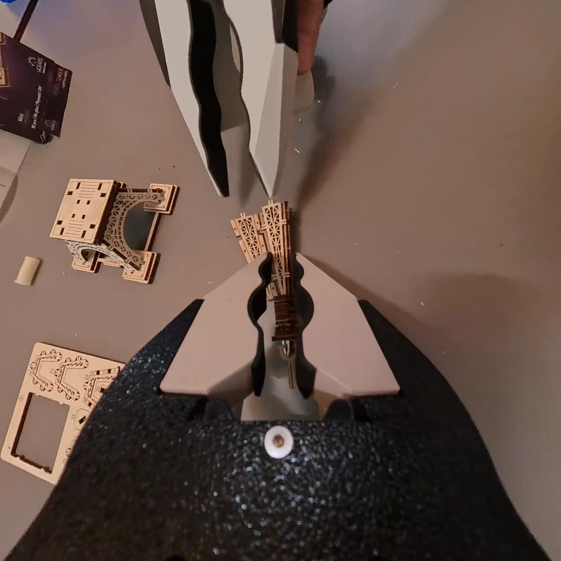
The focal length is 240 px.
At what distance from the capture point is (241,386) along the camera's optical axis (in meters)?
0.07

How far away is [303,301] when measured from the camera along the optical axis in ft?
0.34

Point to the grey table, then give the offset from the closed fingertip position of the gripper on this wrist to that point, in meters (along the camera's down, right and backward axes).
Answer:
[425,212], offset (-0.027, 0.088, 0.009)

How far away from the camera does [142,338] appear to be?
0.18m

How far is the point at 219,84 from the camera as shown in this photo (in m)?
0.14

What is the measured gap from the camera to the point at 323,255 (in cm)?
15.4

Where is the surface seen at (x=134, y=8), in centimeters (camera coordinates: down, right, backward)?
(-30.4, -16.3, -26.3)

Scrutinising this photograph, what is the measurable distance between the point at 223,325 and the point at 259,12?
0.13 m

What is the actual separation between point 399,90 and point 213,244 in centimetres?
17.0

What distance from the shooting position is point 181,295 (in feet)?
0.58

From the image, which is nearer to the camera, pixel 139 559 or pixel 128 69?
pixel 139 559

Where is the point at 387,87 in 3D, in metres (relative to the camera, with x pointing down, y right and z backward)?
(-0.136, 0.075, -0.166)

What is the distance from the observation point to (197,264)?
0.18 metres

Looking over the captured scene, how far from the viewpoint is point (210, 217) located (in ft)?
0.60

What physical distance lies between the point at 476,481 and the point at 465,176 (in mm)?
156

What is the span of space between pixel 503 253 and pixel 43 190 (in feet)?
1.28

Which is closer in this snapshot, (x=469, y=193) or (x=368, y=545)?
(x=368, y=545)

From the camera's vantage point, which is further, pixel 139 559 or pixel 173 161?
pixel 173 161
